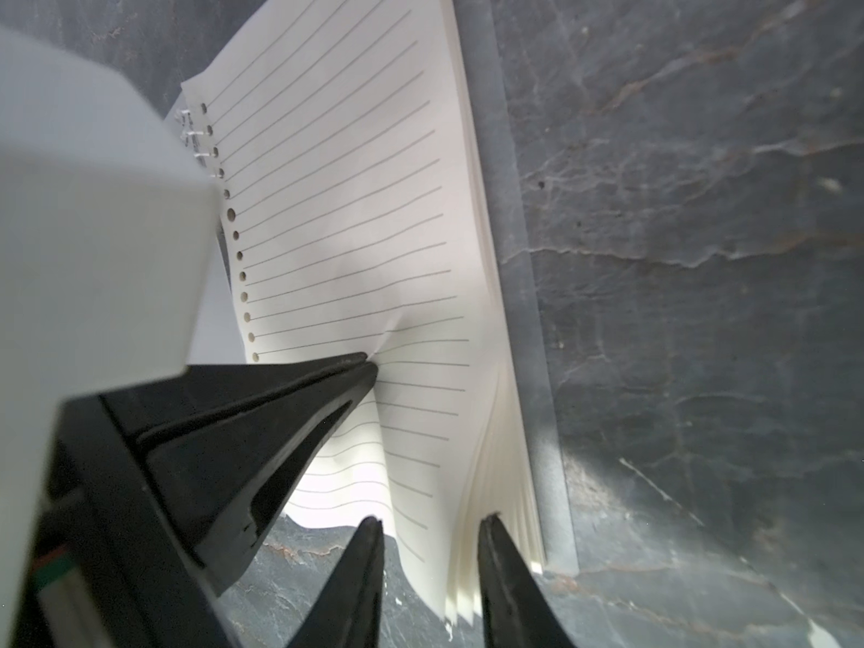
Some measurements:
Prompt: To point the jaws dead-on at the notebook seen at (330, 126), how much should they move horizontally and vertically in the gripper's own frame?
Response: left by 4.0 centimetres, up by 8.9 centimetres

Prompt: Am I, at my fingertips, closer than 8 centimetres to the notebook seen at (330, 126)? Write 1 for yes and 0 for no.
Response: 0

